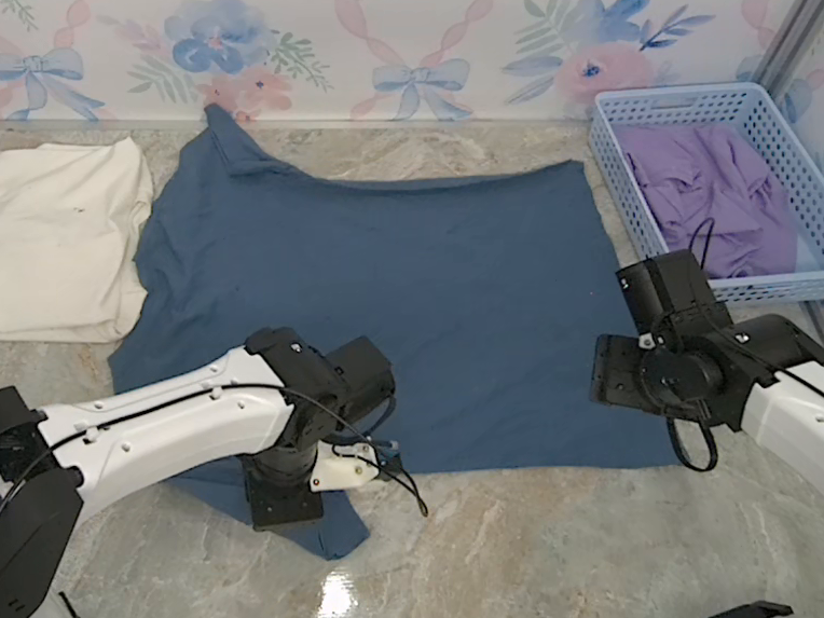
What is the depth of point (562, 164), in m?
1.182
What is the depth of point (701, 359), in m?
0.589
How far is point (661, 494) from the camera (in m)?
0.885
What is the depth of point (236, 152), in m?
1.192
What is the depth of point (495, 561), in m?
0.840
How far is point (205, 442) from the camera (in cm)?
52.7
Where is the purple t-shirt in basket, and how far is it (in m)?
(699, 183), 1.131 m
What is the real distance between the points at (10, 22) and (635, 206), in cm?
89.1
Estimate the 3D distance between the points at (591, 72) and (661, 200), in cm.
23.9
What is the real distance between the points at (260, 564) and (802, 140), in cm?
91.0
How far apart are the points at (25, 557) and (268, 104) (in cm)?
89.0
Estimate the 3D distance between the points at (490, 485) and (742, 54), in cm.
73.9
